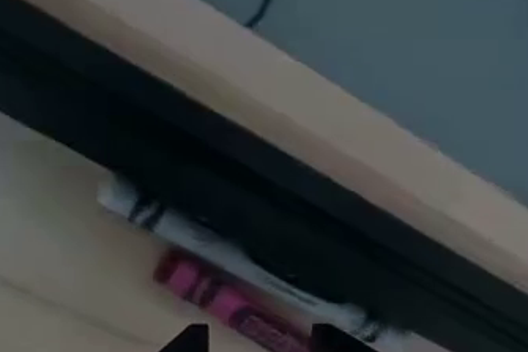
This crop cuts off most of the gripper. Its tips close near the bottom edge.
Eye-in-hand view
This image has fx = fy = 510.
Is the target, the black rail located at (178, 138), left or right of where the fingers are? Left.
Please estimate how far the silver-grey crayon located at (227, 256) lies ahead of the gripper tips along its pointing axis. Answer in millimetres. 17 millimetres.
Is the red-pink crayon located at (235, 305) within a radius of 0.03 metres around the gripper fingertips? Yes.
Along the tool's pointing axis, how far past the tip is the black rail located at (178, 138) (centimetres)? 1.0 centimetres.
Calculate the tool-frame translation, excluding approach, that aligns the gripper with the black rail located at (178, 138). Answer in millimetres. Left by 18 millimetres, up by 41 millimetres.
